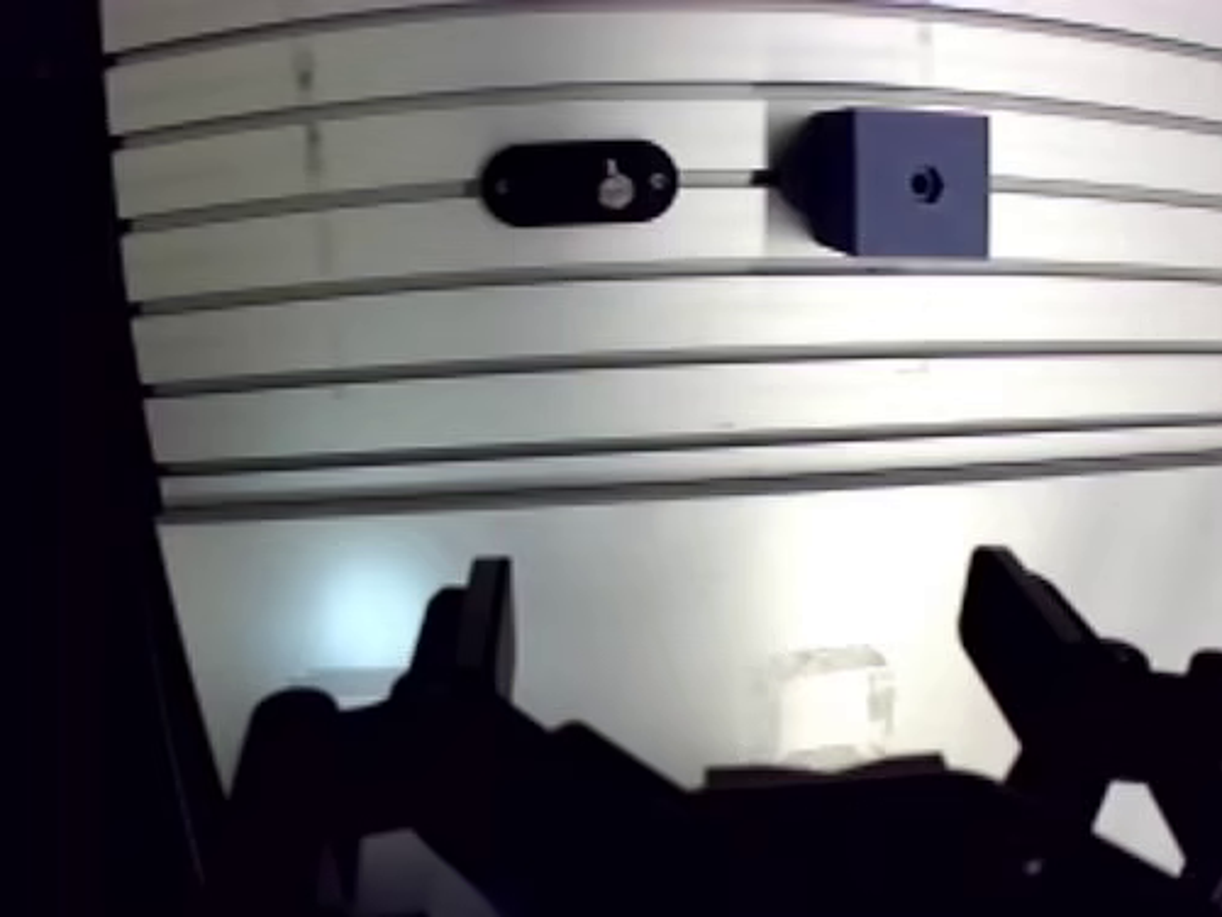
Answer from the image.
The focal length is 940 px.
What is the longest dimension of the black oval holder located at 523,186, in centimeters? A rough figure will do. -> 11 centimeters
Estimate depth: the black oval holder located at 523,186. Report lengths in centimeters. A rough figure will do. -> 48 centimeters
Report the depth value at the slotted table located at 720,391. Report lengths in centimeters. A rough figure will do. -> 53 centimeters
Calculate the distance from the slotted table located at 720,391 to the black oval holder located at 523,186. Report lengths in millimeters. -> 160 millimeters
